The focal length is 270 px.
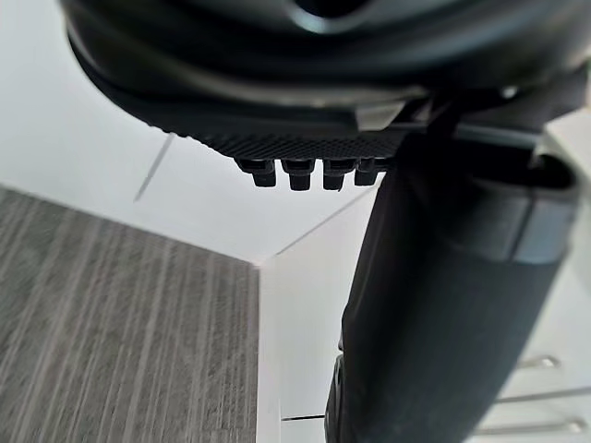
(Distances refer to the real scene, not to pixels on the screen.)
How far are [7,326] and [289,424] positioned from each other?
1.834 ft

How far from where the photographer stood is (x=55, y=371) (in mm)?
489

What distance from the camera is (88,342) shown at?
0.536 m

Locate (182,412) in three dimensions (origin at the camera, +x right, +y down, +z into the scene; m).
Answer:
(-0.270, 0.381, 0.591)

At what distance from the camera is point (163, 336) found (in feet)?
2.068

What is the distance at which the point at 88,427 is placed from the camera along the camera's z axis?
485mm

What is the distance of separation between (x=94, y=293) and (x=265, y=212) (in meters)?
0.399

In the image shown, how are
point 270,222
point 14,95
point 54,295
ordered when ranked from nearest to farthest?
1. point 14,95
2. point 54,295
3. point 270,222

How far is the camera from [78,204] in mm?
626

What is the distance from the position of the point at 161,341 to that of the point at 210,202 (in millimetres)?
332

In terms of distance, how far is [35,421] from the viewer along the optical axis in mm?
443

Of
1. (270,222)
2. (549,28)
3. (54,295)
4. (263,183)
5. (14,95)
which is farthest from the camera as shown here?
(270,222)

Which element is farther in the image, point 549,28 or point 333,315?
point 333,315

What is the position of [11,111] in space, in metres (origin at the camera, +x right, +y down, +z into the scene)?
(-0.492, -0.201, 0.448)

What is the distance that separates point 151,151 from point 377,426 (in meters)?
0.596

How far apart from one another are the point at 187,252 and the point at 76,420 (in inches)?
15.83

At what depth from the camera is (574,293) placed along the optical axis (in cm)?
33.4

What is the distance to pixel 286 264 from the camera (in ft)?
2.623

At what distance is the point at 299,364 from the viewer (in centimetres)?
63.8

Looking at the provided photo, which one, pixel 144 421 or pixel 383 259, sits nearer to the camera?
pixel 383 259

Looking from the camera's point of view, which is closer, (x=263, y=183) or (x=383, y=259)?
(x=383, y=259)

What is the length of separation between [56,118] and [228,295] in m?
0.526

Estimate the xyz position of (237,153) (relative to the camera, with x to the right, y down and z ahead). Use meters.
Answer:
(-0.020, -0.023, 0.080)
